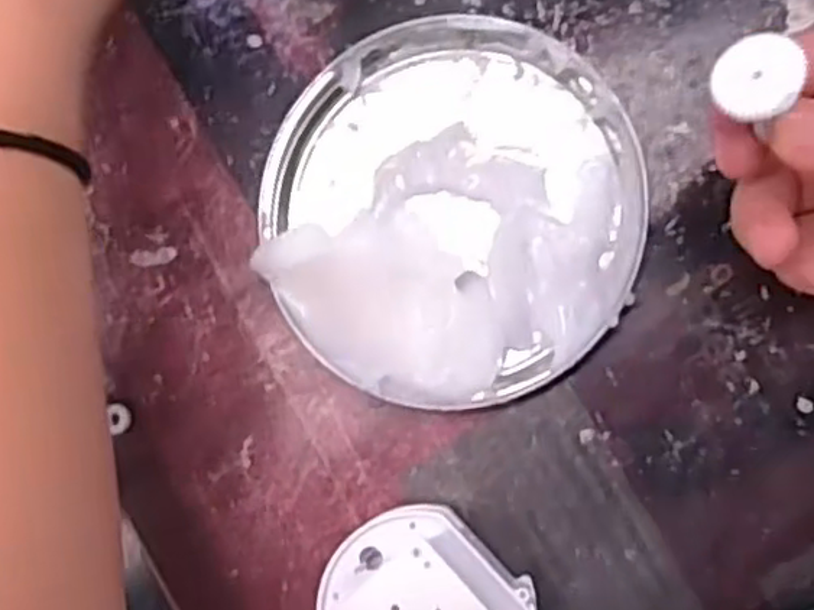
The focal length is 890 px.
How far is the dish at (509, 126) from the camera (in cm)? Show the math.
Edges: (452, 14), (452, 412)
True size ≈ 13.6 cm
Size in the image = 412 - 14 = 398 px
Distance = focal length · true size / size in the image = 890 · 13.6 / 398 = 30.4 cm
